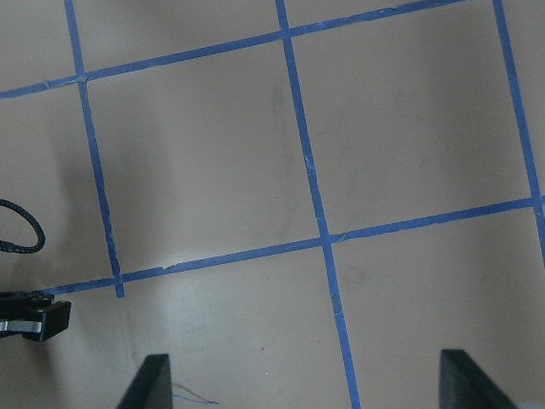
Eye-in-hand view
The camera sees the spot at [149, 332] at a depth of 20 inches.
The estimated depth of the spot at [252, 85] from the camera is 20 inches.
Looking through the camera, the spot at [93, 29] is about 20 inches away.
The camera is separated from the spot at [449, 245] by 20 inches.
